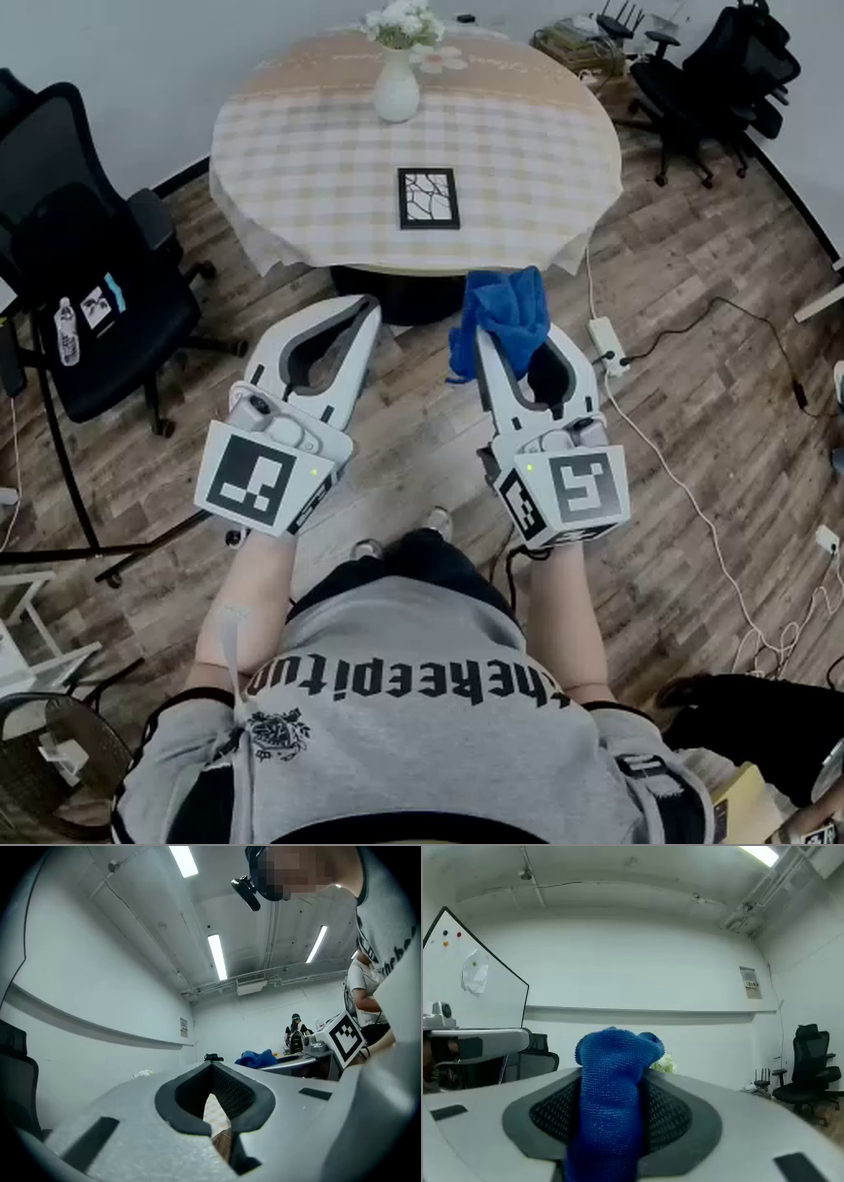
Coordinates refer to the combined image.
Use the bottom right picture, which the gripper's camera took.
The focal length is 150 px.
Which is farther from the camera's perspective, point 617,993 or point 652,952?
point 652,952

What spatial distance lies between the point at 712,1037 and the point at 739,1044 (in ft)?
1.707

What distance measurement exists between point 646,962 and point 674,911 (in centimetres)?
115.1

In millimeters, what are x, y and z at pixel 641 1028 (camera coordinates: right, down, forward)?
(94, 169, 1763)

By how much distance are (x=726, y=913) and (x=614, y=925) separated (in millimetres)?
1963

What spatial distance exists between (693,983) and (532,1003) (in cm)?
198.9

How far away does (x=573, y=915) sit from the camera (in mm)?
1741

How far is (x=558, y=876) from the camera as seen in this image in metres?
1.330

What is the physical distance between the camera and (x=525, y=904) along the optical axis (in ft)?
5.022

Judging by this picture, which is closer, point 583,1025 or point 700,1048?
point 583,1025

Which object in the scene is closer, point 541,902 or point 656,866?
point 656,866

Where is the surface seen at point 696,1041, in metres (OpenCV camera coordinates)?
(0.816, 0.364, 1.849)

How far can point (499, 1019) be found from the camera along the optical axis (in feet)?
3.015

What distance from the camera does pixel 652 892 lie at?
66.24 inches

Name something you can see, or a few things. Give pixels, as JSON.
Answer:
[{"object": "cloth", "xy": [613, 1129]}]

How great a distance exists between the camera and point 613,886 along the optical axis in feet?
5.114

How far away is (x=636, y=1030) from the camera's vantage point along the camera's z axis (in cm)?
174.7

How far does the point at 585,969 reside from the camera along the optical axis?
5.278ft
